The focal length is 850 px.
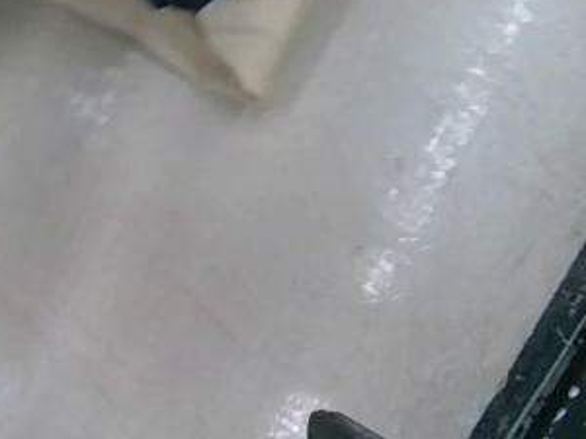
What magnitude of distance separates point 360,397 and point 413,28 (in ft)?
0.388

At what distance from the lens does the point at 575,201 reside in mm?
296

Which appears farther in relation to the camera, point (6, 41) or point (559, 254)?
point (559, 254)

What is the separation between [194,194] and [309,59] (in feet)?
0.180

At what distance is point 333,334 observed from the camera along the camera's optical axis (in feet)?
0.927

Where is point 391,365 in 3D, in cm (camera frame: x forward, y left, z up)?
(28.7, -3.1, -4.8)

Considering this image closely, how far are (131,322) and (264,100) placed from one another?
82 millimetres

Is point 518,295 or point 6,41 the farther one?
point 518,295

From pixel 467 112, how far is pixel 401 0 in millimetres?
41

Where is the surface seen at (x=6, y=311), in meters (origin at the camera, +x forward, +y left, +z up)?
(0.260, 0.092, -0.029)

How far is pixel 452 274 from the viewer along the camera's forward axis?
289 mm

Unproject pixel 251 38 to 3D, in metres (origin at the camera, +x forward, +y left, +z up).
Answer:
(0.263, 0.014, 0.055)

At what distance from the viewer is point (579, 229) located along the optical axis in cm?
29.7

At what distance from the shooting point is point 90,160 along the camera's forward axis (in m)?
0.264

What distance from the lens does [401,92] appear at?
11.13 inches

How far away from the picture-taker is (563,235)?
0.296m

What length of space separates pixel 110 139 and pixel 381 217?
90 millimetres

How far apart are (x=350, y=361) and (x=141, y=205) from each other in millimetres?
85

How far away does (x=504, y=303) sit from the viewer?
0.963 feet

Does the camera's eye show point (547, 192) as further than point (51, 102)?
Yes

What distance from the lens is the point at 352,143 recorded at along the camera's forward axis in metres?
0.280
